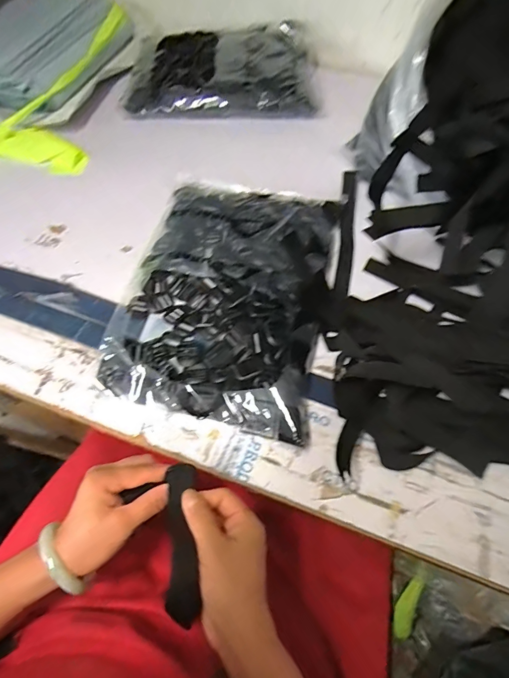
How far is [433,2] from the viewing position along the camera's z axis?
473 millimetres

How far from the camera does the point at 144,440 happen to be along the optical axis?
0.462 meters

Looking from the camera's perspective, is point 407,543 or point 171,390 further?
point 171,390

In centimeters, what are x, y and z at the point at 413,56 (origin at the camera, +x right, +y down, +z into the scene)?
(20.2, -35.7, 48.2)

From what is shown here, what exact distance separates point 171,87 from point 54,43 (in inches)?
12.23

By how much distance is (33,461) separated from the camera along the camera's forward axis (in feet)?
3.451

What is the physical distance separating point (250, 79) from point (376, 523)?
78.6 centimetres

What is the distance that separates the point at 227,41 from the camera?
77.6cm

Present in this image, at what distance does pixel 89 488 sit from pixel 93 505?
1.5cm

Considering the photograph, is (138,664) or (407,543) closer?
(138,664)

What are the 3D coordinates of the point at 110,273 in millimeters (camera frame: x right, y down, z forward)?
(-226, -103, 597)

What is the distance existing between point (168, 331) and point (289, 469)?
9.57 inches

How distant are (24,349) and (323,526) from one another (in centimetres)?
45.4

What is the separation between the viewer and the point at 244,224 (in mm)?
587

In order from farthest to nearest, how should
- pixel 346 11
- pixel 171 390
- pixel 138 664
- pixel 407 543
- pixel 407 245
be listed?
pixel 346 11
pixel 407 245
pixel 171 390
pixel 407 543
pixel 138 664

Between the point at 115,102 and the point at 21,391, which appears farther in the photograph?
the point at 115,102

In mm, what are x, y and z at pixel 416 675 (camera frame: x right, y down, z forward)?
(379, 788, 892)

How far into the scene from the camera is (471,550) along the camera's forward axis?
394mm

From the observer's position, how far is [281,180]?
2.819 feet

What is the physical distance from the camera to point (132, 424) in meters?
0.468

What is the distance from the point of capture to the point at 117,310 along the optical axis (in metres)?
0.514

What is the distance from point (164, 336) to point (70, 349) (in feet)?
0.428

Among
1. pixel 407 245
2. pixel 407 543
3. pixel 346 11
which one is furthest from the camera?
pixel 346 11
